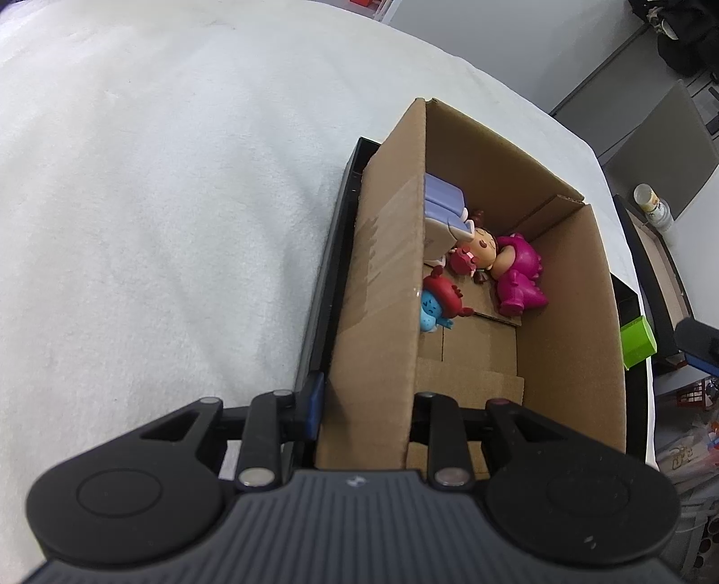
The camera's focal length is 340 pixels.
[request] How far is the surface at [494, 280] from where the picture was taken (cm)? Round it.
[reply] 25
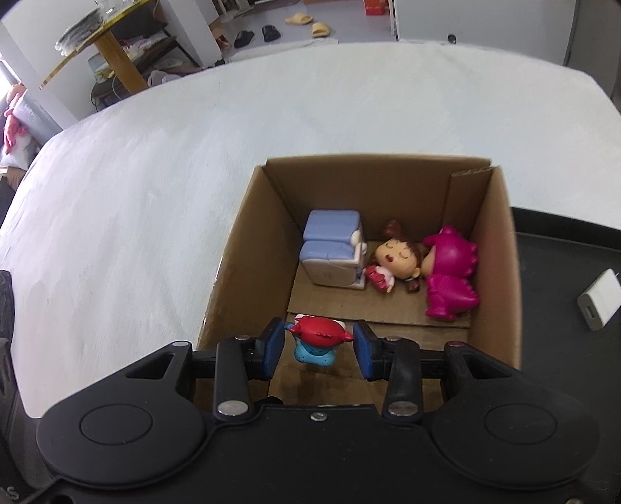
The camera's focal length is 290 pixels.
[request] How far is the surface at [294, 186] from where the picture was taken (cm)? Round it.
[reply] 20
